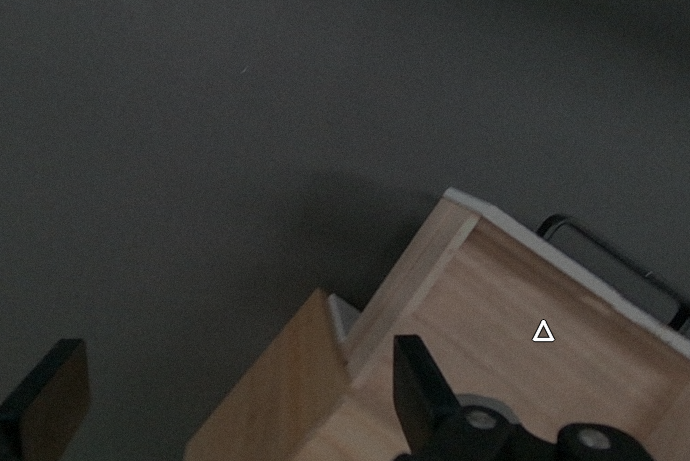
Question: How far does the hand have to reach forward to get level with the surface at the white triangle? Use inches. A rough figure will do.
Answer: 12 in

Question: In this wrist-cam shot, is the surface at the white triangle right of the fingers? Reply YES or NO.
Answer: YES

